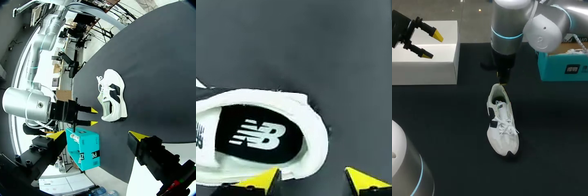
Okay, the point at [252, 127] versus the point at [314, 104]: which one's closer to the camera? It looks like the point at [252, 127] is nearer.
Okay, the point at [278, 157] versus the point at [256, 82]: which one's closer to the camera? It looks like the point at [278, 157] is nearer.
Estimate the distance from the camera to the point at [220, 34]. I'd estimate 0.244 m.
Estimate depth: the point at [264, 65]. That's 0.247 m.
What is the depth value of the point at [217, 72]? Maybe 0.242 m.
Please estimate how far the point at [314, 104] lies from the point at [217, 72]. It's about 0.132 m.
